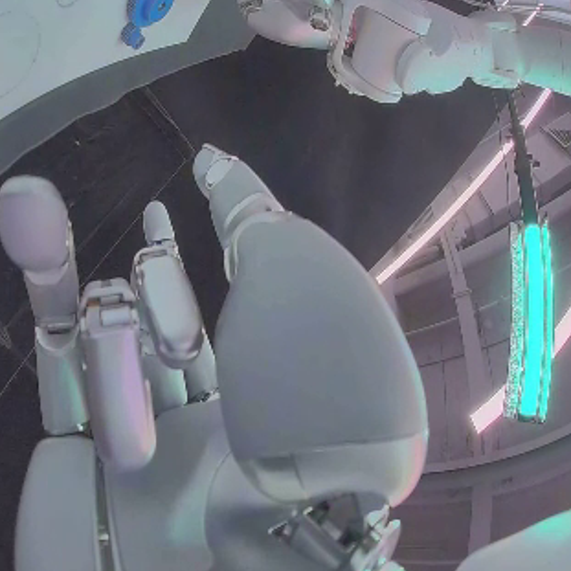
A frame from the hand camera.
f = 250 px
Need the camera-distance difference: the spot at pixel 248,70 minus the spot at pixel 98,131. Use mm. 233 mm
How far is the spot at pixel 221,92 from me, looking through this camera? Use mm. 857 mm
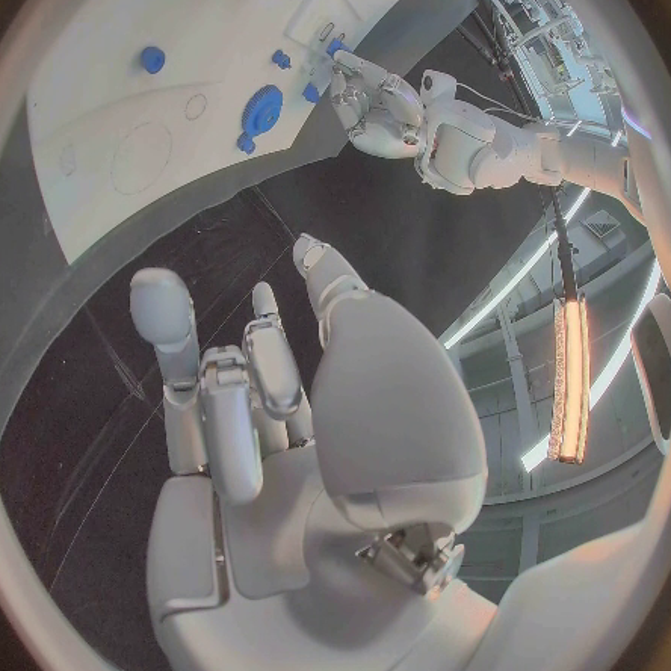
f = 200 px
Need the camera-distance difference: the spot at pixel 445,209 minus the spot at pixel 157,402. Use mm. 437 mm
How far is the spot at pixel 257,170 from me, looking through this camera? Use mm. 316 mm
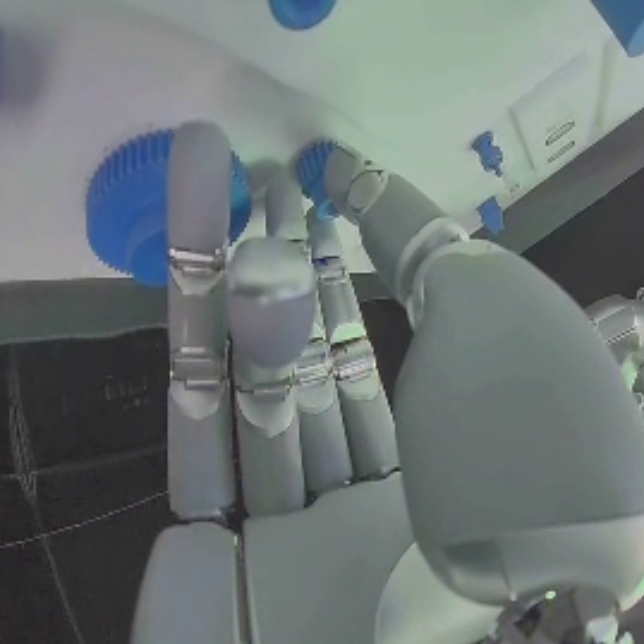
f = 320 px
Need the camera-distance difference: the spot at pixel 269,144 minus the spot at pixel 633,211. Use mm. -376 mm
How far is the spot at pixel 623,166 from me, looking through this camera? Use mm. 329 mm
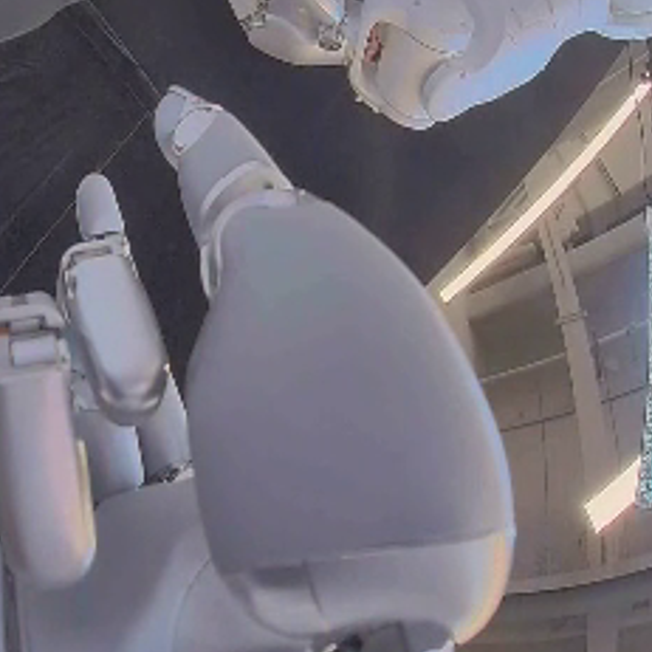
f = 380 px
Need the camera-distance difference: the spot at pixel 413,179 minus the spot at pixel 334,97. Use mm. 156 mm
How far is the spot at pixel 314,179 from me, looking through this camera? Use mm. 1105 mm
